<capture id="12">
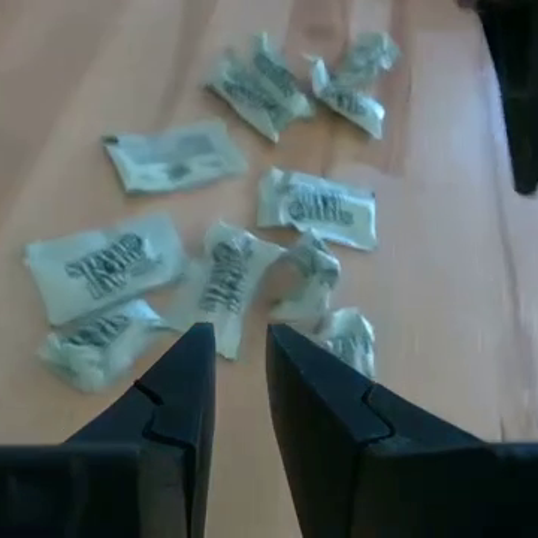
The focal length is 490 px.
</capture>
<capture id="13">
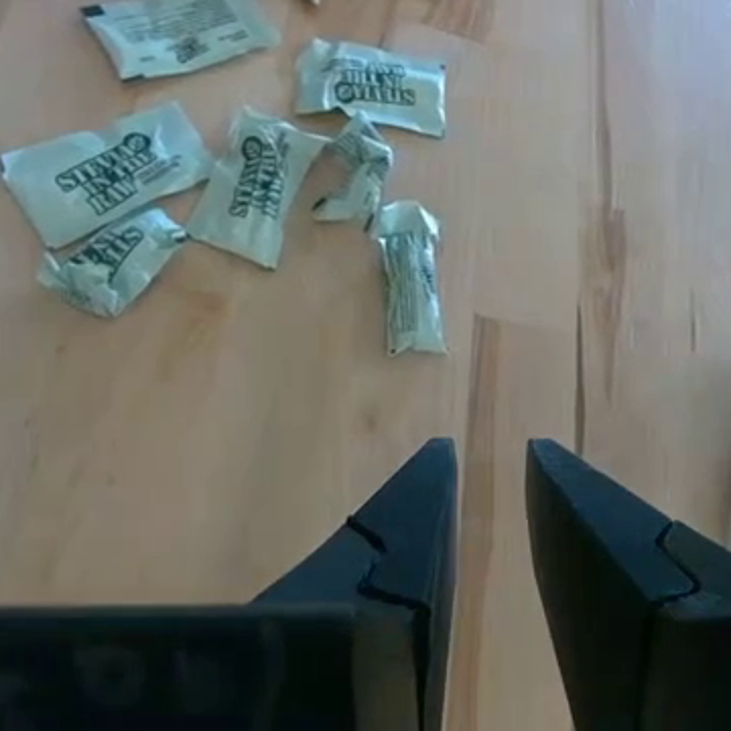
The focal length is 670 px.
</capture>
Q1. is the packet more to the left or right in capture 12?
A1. Left

